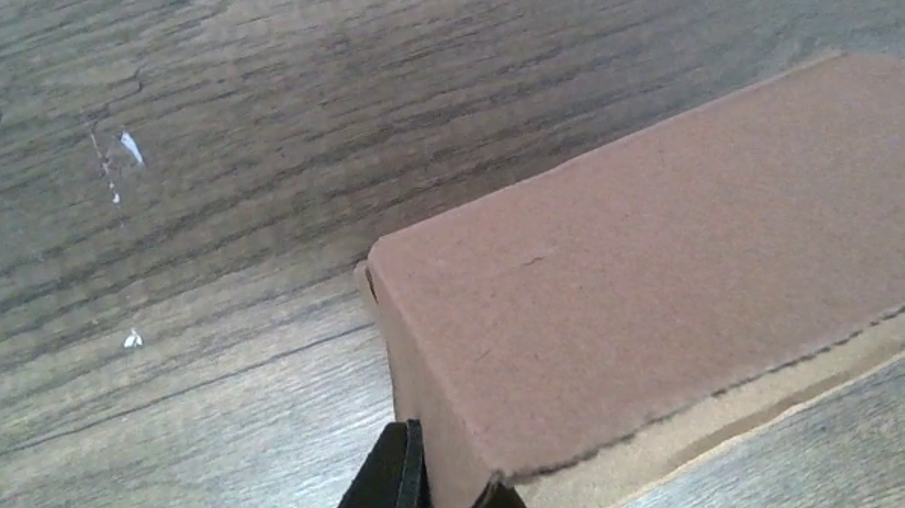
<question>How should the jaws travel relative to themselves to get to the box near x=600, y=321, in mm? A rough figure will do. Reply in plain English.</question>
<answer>25 mm to the right, 24 mm up and 2 mm forward, relative to the hand.</answer>
